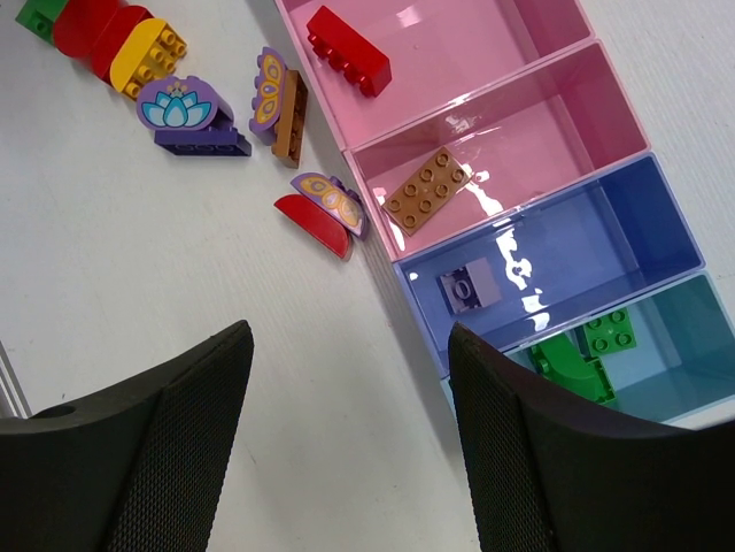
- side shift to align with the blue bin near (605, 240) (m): 0.18 to the right
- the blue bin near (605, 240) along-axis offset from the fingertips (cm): 15
